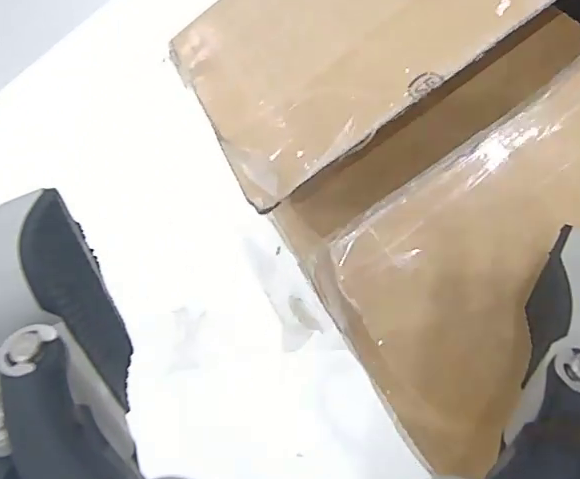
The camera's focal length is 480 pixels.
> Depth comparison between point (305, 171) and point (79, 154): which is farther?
Point (79, 154)
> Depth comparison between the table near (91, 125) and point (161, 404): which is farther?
The table near (91, 125)
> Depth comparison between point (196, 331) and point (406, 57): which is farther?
Point (196, 331)
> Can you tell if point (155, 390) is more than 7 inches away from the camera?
Yes
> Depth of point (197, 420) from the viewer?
Approximately 13.3 inches
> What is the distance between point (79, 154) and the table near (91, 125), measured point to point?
Approximately 1.1 inches
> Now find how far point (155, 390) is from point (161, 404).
Approximately 0.4 inches
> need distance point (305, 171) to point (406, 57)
Approximately 2.0 inches
